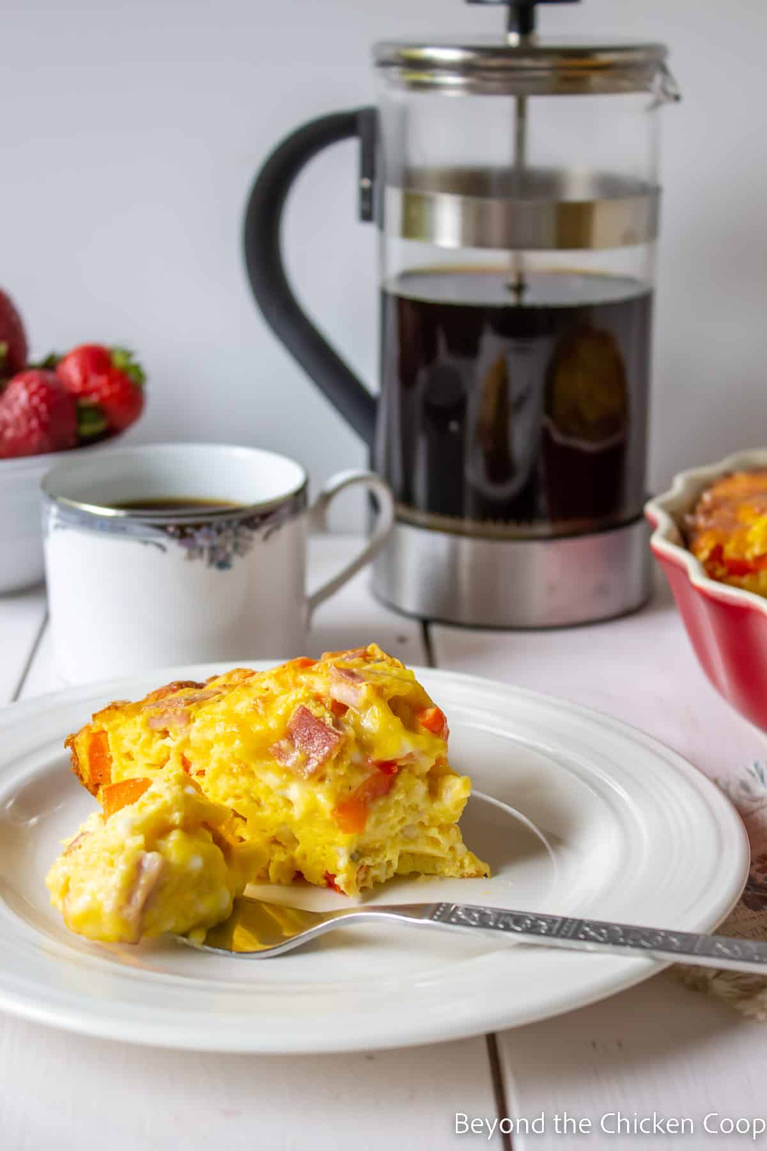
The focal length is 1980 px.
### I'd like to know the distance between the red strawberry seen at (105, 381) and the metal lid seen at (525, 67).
about 18.9 centimeters

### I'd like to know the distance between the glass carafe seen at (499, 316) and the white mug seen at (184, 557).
about 13.1 centimeters

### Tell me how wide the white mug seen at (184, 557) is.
about 6.7 centimeters

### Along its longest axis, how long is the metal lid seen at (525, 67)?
about 9.2 centimeters

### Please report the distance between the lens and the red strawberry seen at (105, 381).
about 70.4 centimeters

